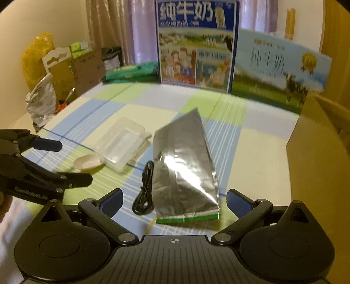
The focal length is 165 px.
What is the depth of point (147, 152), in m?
0.28
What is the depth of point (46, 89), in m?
0.79
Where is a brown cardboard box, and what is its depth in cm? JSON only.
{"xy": [315, 140], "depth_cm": 16.1}
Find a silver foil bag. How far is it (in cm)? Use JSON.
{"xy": [184, 172], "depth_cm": 19.5}
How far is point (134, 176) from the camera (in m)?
0.25
